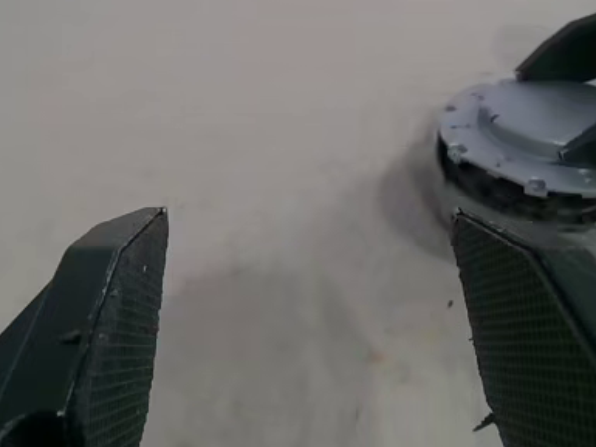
Query: What distance separates the surface at column 344, row 288 from the camera? Report lengths in cm.
Result: about 24.8 cm
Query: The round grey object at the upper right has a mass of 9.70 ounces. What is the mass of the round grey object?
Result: 9.70 ounces
Query: How far is the point located at column 547, row 192 from where the picture was taken? Report lengths in cm.
Result: about 22.7 cm
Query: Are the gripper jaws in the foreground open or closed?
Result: Open
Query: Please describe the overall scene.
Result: The dark, textured jaws of a gripper appear at the lower left and lower right, above a pale, slightly marked surface. A round grey object with bolt-like features around its rim and a dark, ridged side is at the upper right, with further dark pieces beside it.
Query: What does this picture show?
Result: The picture shows a gripper's dark jaws over a pale surface, with a round grey object at the upper right.
Query: Identify whichever of the surface at column 548, row 51 and the surface at column 270, row 418 lies farther from the camera.
Result: the surface at column 548, row 51
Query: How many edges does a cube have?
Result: Twelve edges
